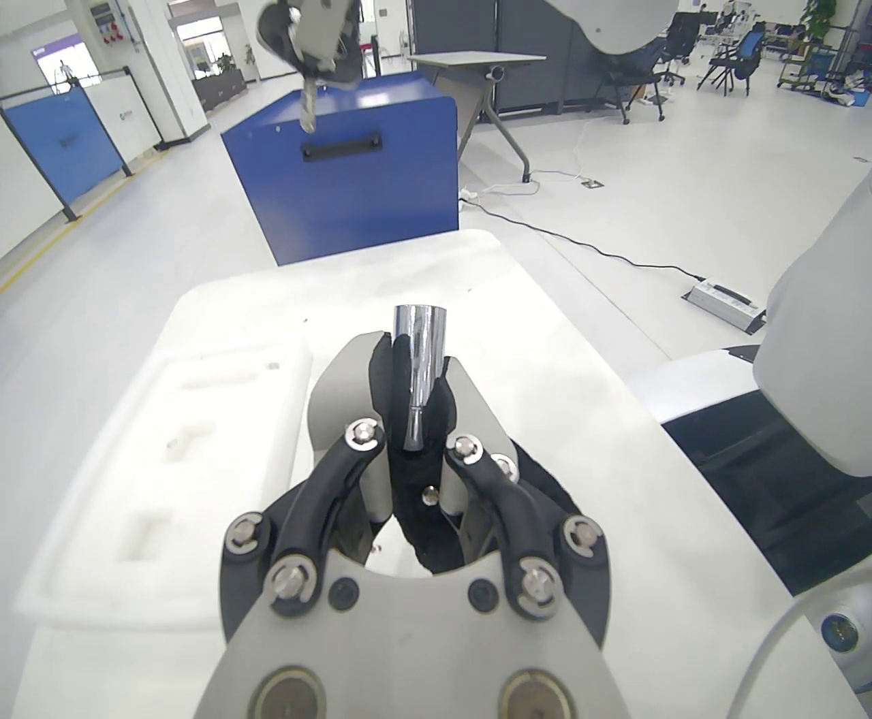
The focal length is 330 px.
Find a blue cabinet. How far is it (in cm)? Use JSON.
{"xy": [354, 170], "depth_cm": 58.5}
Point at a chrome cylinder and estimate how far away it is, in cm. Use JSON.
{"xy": [422, 343], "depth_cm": 11.2}
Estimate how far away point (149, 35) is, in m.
3.832
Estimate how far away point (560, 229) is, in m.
1.858
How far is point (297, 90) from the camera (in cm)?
94.4
